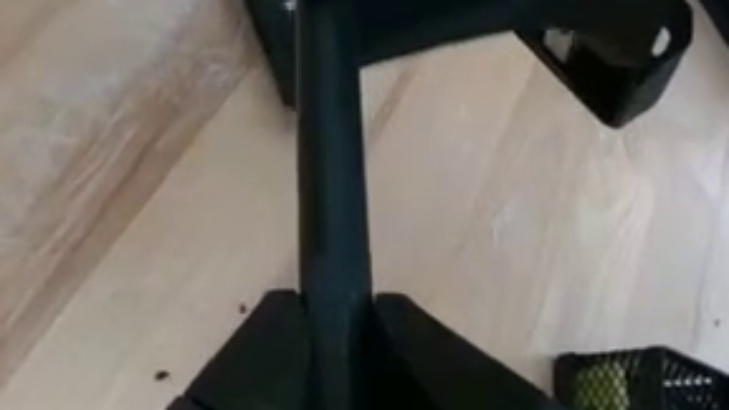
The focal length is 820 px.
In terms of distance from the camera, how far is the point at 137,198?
0.197m

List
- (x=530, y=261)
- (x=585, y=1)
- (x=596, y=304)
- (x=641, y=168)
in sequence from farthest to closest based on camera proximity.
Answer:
(x=641, y=168), (x=596, y=304), (x=530, y=261), (x=585, y=1)

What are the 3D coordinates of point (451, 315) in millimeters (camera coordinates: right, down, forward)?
(27, 36, 273)

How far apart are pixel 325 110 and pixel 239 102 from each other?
0.112 meters

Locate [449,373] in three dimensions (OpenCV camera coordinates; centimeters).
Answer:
(0.8, 1.6, 8.2)

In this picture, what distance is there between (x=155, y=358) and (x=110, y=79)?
70 millimetres

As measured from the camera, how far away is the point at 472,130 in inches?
11.97

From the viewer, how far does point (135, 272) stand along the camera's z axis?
0.630 ft

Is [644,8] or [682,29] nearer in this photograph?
[644,8]

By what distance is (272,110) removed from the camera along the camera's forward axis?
23.6 centimetres

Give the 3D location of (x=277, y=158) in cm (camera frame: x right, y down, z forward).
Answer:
(-2.6, -1.3, 23.3)

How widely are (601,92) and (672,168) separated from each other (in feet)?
0.671

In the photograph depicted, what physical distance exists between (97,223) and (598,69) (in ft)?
0.447

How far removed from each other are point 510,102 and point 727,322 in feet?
0.576

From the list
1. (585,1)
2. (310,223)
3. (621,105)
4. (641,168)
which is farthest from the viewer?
(641,168)

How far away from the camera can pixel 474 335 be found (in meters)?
0.279

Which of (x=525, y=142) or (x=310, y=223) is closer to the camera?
(x=310, y=223)

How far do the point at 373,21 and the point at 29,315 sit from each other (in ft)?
0.315

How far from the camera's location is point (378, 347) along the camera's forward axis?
0.094m

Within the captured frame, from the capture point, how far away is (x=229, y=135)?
0.728 ft

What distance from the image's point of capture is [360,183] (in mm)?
117

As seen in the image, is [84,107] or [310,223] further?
[84,107]

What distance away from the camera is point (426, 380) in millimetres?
80
